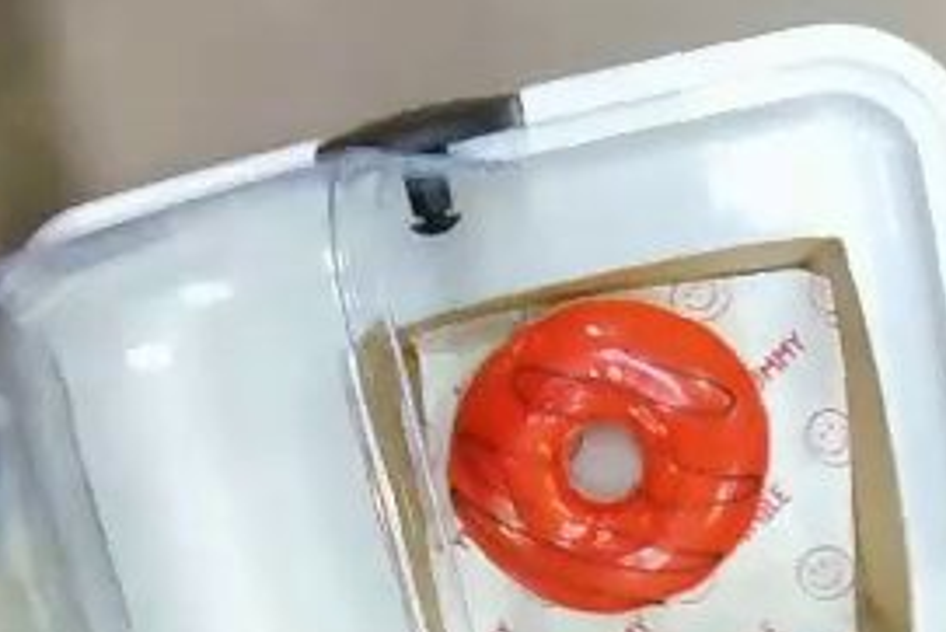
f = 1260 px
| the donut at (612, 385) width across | 91 millimeters. |
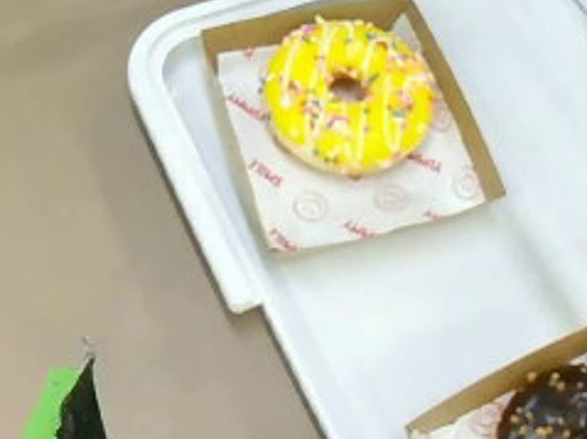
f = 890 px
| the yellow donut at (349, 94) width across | 92 millimeters. |
